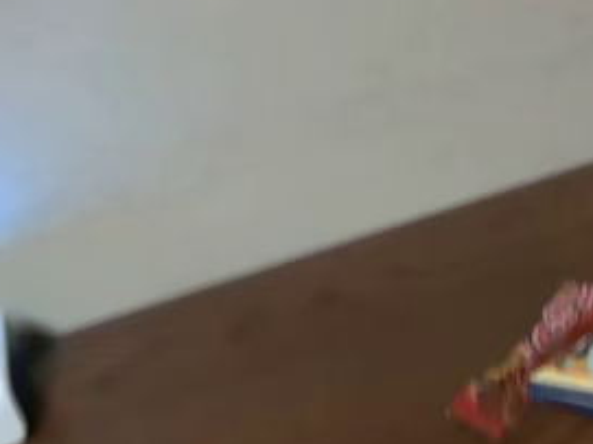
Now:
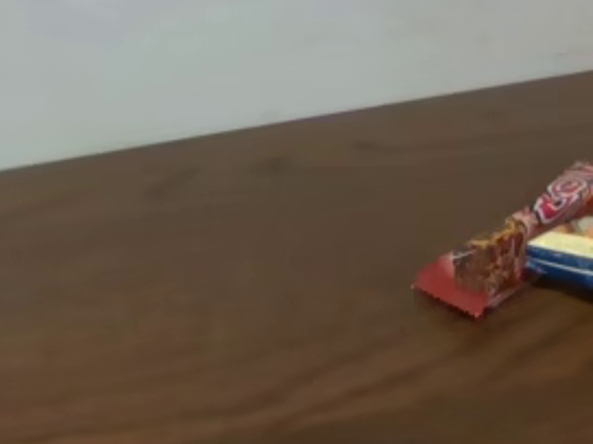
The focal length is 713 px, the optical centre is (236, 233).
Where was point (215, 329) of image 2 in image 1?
out of view
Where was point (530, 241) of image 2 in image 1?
[531, 376]
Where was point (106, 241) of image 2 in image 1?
[205, 386]
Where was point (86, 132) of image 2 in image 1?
[168, 281]
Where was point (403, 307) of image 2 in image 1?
[442, 431]
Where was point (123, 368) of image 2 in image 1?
out of view
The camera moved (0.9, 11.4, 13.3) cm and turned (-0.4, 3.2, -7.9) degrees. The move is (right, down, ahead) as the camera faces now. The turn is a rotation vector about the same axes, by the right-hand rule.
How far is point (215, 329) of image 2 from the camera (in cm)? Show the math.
Same point in image 1: out of view, so can't triangulate
Depth ~ 38.3 cm
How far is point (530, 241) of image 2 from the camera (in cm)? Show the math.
Same point in image 1: (531, 376)
Lens distortion: small
Corrected for the turn = (531, 376) rotated by (0.4, -3.2, 7.9) degrees = (464, 404)
Parallax in y = 404 - 241 = 163 px
Pixels from centre = 404 - 233 = 171 px
Depth = (focal length * move down - pixels from centre * move ahead) / parallax = (713 * 11.4 - 171 * 13.3) / 163 = (8128.2 - 2274.3) / 163 = 5853.9 / 163 = 35.9 cm
